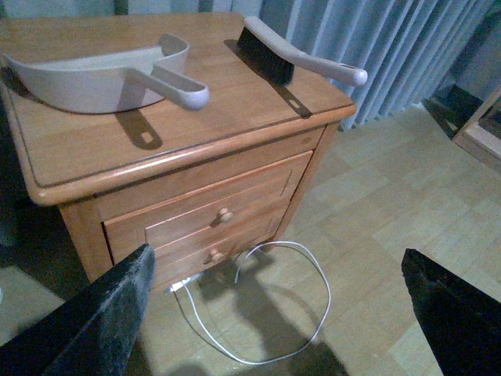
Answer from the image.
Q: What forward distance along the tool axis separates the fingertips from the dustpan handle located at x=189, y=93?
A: around 20.1 cm
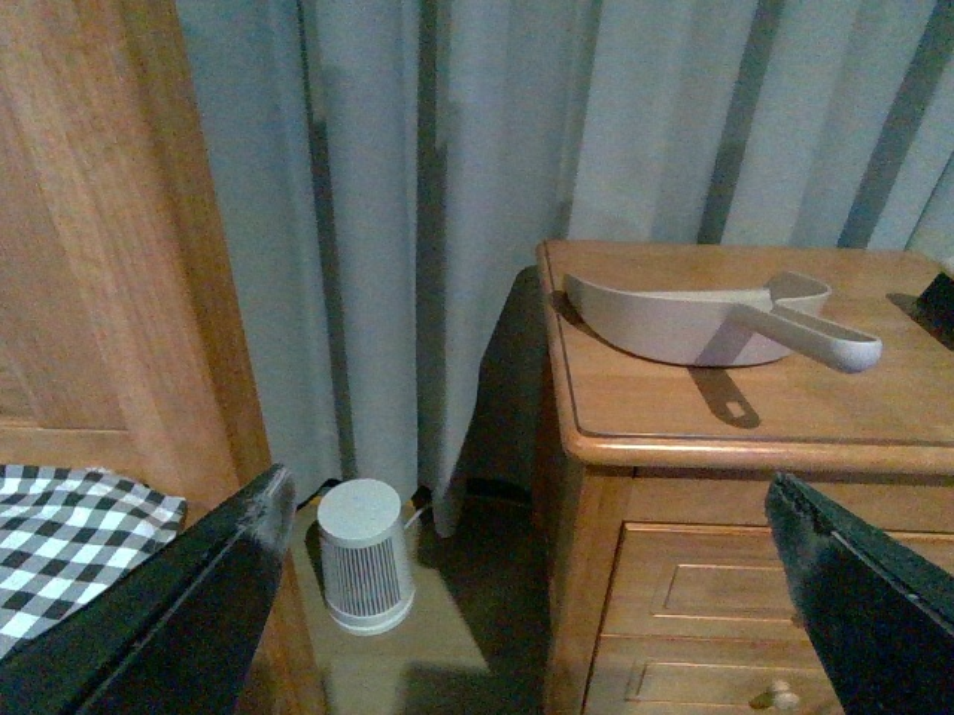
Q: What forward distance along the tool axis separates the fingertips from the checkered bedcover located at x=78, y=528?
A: around 15.7 cm
